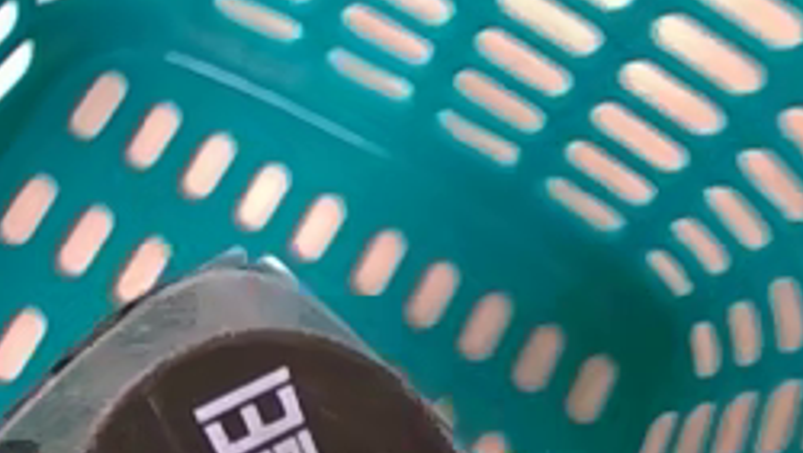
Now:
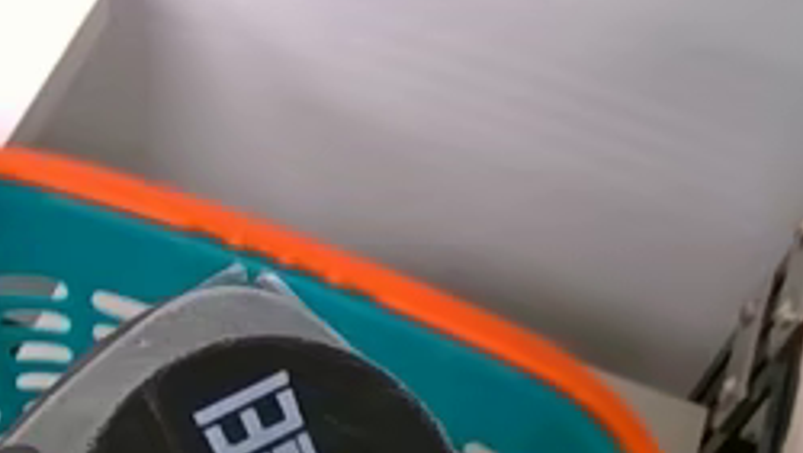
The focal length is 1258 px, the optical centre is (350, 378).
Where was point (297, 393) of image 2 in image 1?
moved
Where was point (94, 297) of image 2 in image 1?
out of view
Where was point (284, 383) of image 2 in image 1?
moved
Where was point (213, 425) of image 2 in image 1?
moved
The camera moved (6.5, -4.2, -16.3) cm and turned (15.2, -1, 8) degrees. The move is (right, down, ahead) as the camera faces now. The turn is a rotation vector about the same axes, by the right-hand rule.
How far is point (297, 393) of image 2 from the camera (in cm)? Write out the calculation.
Match in image 1: it moved, so can't triangulate
Depth ≈ 12.2 cm
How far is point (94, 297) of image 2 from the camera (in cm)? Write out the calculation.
Match in image 1: out of view, so can't triangulate
Depth ≈ 43.0 cm
